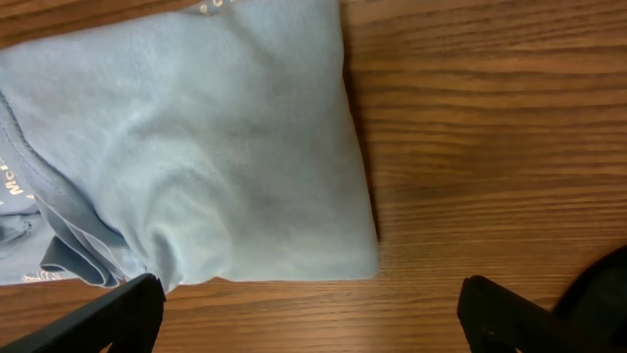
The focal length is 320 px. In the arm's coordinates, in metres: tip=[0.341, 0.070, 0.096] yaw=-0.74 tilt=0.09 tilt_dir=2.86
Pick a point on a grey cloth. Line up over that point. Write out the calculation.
Grey cloth: pixel (179, 145)
Spot straight below the gripper: (326, 155)
Error right in the image ≈ -0.087 m
Error up in the image ≈ 0.005 m
Image right, in the arm's axes = (cos(yaw), sin(yaw)) = (cos(-0.74), sin(-0.74)) = (0.738, -0.674)
Image up, in the arm's axes = (-sin(yaw), cos(yaw)) = (0.674, 0.738)
Move = error right × image right + error up × image up = -0.087 × (0.738, -0.674) + 0.005 × (0.674, 0.738) = (-0.061, 0.062) m
Target = tip + move = (0.341, 0.070) + (-0.061, 0.062) = (0.280, 0.132) m
Distance to move = √((-0.061)² + 0.062²) = 0.087 m
Lined up already (within 0.02 m)? 0.087 ≥ 0.02, so no
